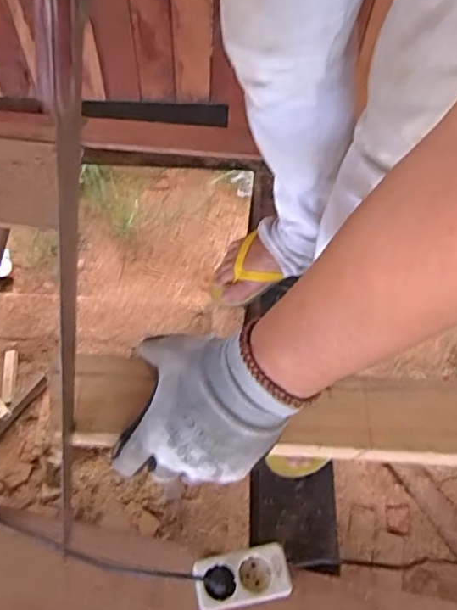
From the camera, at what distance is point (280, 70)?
52.7cm

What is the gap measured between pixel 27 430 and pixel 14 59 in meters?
1.05

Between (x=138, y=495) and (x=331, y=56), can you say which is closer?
(x=331, y=56)

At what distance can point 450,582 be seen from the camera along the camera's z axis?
1465mm

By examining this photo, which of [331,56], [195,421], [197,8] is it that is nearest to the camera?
[195,421]

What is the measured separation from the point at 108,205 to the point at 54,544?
4.576ft

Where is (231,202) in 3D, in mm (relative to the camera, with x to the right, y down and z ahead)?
(10, -379, 1998)

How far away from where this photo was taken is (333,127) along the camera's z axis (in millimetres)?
632

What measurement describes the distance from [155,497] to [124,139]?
3.287 ft

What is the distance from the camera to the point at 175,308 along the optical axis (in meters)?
1.80

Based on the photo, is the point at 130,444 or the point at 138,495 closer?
the point at 130,444

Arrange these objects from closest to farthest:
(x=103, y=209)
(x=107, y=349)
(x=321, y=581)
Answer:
(x=321, y=581), (x=107, y=349), (x=103, y=209)

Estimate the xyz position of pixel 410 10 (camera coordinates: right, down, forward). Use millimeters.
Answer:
(145, -236, 436)

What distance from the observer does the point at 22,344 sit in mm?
1702

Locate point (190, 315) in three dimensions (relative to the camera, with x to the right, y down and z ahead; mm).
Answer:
(-125, 29, 1772)

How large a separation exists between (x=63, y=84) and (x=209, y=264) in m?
1.64

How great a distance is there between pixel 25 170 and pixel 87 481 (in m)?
0.93

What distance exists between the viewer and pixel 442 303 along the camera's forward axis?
10.65 inches

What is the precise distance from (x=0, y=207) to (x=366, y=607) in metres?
0.80

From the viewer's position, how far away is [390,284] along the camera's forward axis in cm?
27.5

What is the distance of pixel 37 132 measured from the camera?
98.7 cm

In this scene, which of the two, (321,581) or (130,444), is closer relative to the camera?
(130,444)

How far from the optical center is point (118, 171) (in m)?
1.94
